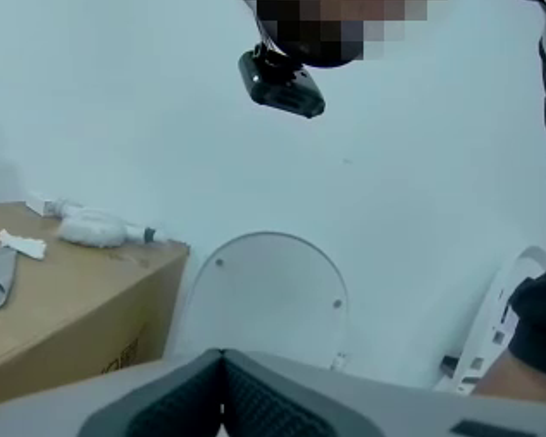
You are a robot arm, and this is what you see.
What depth would a depth sensor at the camera report for pixel 14,71 in cm?
Answer: 76.3 cm
What's the z-distance of pixel 197,62 from the camera in cm?
Answer: 74.7 cm
So how far away from us is pixel 381,327 in this picture in cm?
Answer: 78.0 cm
